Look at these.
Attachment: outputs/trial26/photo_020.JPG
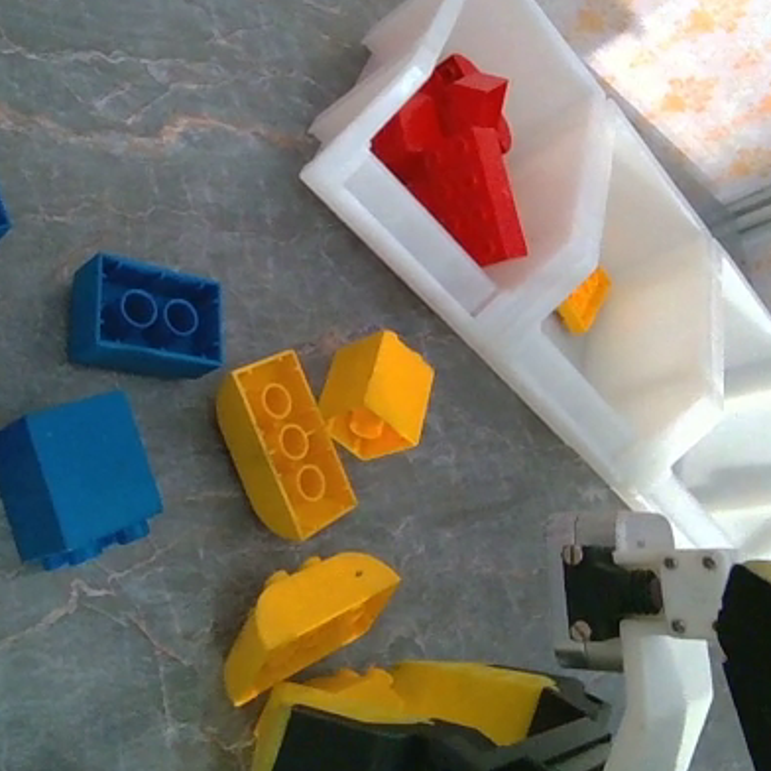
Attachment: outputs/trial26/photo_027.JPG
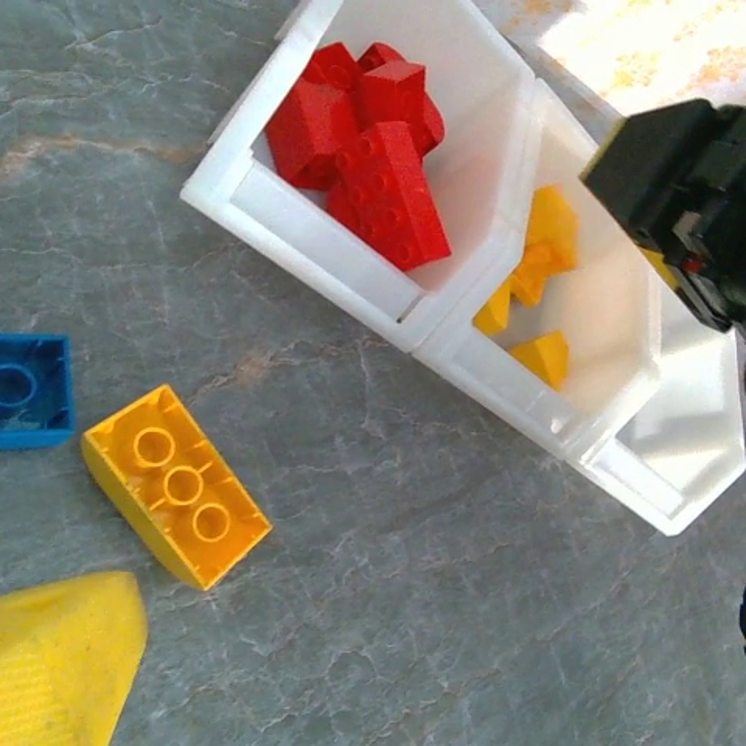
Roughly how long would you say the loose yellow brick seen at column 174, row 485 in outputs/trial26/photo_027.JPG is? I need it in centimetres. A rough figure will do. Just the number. 6
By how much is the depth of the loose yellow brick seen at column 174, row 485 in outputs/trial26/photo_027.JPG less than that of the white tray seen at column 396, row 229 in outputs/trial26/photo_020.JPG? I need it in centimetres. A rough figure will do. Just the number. 14
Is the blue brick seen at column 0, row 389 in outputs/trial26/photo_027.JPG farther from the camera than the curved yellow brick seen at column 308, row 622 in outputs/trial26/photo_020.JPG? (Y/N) N
